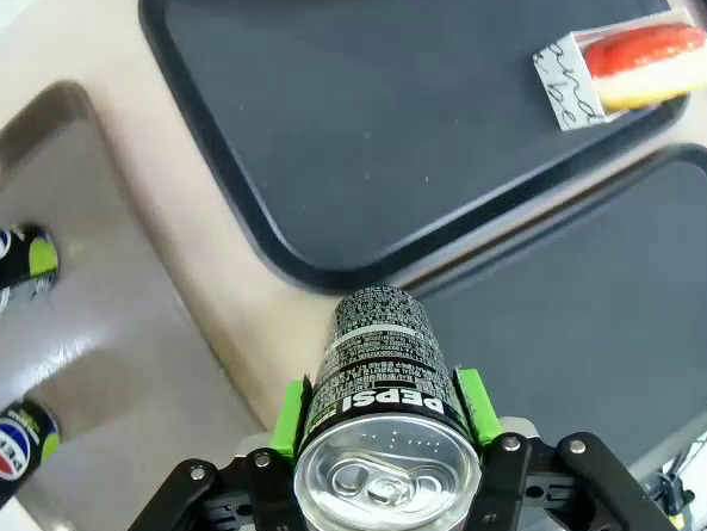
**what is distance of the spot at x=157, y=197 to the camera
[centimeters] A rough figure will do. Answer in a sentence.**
In camera coordinates, the spot at x=157, y=197 has a depth of 25 cm.

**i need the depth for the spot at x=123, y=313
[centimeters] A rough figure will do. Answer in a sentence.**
The spot at x=123, y=313 lies at roughly 26 cm from the camera.

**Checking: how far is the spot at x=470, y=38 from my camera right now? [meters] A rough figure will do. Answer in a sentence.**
The distance between the lens and the spot at x=470, y=38 is 0.24 m.

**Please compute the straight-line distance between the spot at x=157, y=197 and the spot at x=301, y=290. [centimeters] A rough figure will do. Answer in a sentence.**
A straight line from the spot at x=157, y=197 to the spot at x=301, y=290 would be 11 cm long.

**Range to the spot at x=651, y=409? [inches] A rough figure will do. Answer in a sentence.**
Seen from the camera, the spot at x=651, y=409 lies at a depth of 12 in.

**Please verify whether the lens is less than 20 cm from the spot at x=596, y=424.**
Nope

